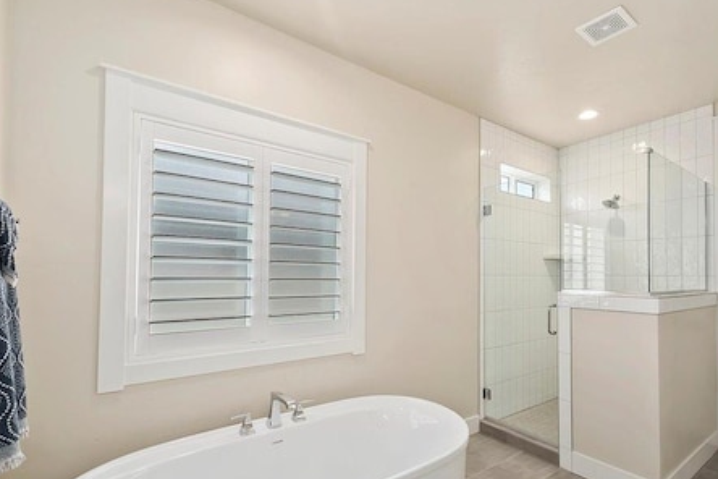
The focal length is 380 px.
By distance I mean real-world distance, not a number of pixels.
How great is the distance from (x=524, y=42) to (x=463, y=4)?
50cm

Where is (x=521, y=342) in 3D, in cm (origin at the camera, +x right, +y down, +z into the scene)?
(150, 94, 318)

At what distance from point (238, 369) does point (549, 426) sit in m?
2.49

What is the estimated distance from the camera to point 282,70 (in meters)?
2.25

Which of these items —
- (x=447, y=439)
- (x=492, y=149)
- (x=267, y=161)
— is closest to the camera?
(x=447, y=439)

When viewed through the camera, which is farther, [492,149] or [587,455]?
[492,149]

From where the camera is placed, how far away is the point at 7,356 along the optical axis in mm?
1101

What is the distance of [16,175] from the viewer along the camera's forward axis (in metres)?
1.64

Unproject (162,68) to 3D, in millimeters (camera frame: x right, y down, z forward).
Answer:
(-875, -767, 1930)

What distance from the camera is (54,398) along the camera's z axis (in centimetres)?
159

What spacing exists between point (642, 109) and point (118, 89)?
3.44 meters

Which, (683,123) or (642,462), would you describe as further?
(683,123)

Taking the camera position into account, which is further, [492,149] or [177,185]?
[492,149]

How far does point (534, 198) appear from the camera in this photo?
11.5 ft

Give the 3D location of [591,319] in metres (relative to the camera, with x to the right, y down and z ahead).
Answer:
(1.54, 0.53, 2.25)

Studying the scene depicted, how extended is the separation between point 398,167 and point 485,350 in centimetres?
165

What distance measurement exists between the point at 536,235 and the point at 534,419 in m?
1.66

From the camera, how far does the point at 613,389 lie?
207 centimetres

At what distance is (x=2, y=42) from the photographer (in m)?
1.61

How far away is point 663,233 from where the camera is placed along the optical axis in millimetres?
2536

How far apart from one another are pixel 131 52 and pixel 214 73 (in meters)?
0.33

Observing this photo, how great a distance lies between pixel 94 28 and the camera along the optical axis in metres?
1.82

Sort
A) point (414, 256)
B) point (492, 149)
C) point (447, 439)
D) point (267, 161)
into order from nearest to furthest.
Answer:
point (447, 439) < point (267, 161) < point (414, 256) < point (492, 149)
